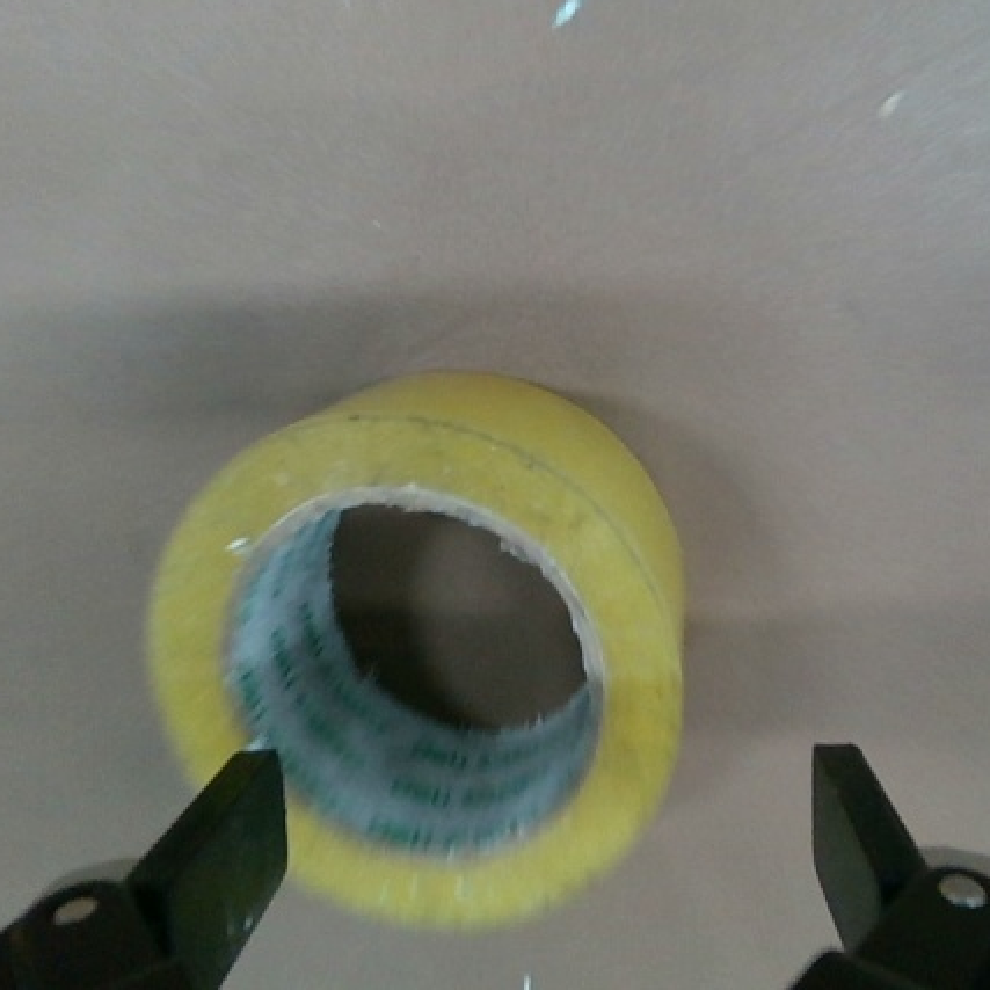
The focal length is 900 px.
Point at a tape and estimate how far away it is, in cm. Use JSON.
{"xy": [430, 645], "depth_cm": 23.2}
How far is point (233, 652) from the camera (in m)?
0.18
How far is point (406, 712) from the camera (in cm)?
23.0
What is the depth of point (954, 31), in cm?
18.0
